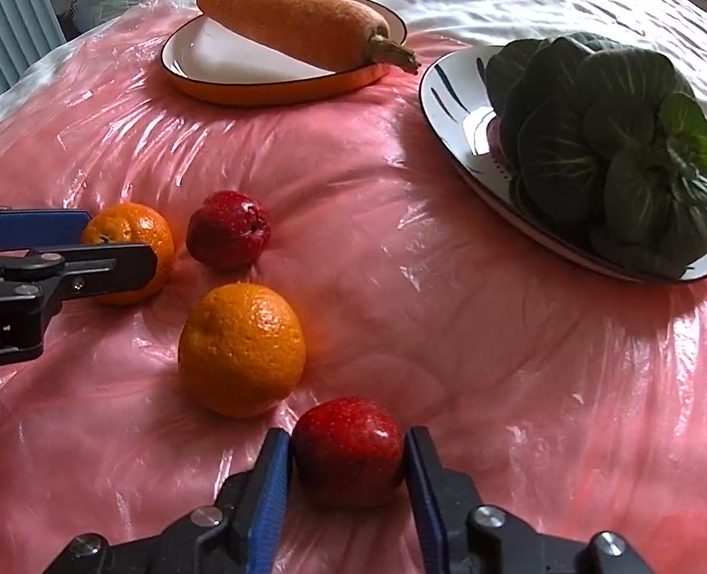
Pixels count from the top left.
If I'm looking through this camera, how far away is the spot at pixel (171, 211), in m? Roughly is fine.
Approx. 0.18m.
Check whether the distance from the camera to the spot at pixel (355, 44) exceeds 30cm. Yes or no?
No.
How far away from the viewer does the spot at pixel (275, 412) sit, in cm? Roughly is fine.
Approx. 13cm.
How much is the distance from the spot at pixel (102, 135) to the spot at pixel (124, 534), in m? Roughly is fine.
Approx. 0.21m.
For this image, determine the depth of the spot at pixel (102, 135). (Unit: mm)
Approx. 200mm.
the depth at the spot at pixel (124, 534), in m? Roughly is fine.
Approx. 0.10m.
